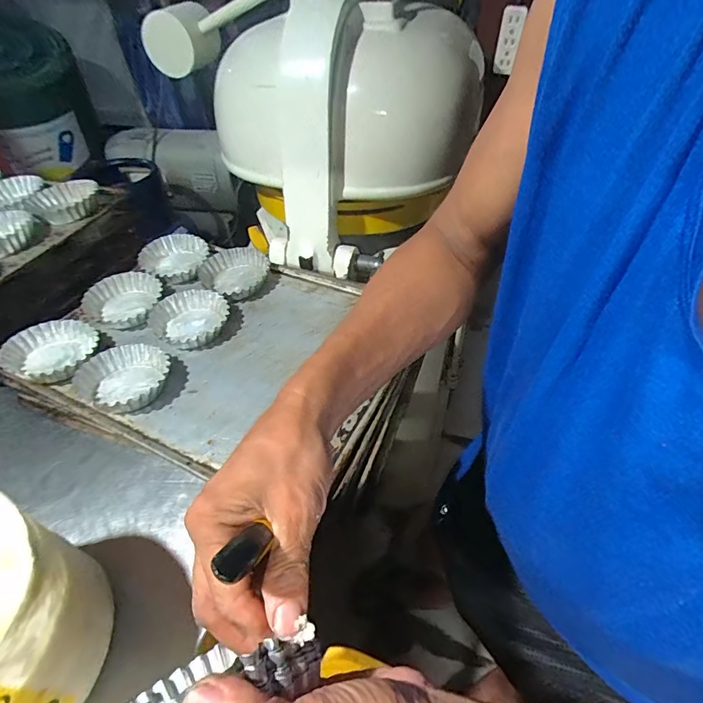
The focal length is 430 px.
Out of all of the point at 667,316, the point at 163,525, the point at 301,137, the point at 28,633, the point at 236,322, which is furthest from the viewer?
the point at 301,137

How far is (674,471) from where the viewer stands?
0.683 feet

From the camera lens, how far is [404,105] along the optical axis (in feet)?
2.614

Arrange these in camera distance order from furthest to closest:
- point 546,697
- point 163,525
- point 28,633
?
point 163,525 > point 546,697 > point 28,633

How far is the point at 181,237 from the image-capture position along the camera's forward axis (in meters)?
0.712

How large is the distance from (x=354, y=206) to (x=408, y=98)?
0.257 meters

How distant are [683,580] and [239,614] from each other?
0.714 ft

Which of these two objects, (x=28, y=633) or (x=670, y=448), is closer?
(x=670, y=448)

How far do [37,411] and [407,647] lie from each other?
98.8cm

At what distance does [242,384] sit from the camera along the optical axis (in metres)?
0.519

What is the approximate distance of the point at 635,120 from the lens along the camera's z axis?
0.196 meters

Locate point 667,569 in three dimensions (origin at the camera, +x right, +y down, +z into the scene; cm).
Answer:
(15.9, 11.0, 21.6)

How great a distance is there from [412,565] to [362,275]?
836 mm

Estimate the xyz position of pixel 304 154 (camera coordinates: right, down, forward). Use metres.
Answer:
(-0.100, -0.416, 0.910)

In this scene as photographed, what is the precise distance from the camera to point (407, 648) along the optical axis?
105.9 cm

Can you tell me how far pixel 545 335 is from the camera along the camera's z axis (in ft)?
0.899

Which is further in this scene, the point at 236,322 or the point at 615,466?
the point at 236,322

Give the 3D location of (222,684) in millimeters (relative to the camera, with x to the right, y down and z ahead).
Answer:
(-55, 142, 183)

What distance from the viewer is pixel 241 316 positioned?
60.4 cm

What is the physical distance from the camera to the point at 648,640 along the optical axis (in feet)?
0.798

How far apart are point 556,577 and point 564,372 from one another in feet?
0.505

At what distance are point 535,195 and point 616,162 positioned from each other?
6.2 cm

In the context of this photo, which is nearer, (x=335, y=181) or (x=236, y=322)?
(x=236, y=322)
